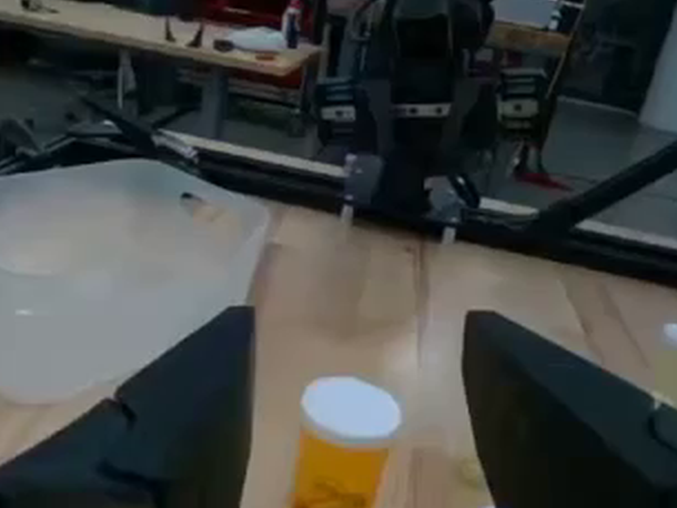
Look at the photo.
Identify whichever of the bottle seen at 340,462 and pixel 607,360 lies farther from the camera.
My answer is pixel 607,360.
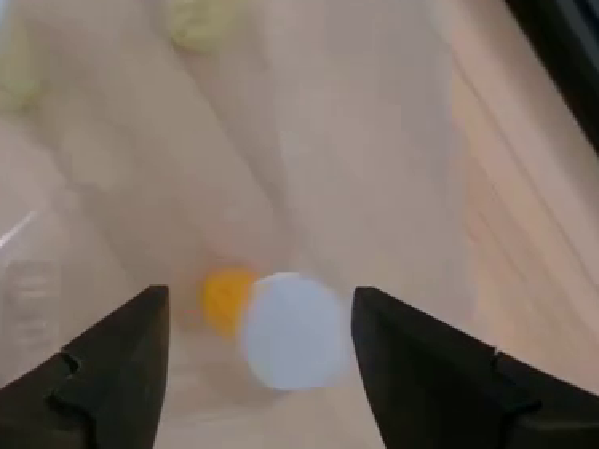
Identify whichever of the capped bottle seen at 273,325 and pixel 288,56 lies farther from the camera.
My answer is pixel 288,56.
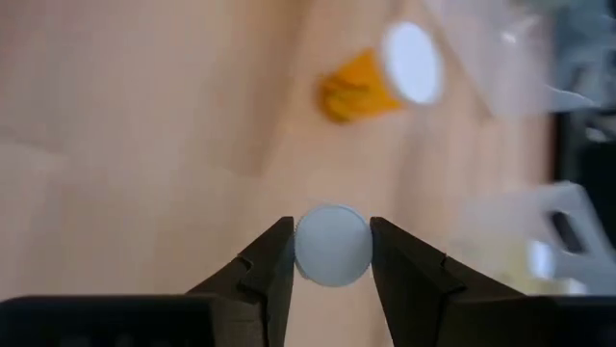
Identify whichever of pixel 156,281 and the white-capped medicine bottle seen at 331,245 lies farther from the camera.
My answer is pixel 156,281.
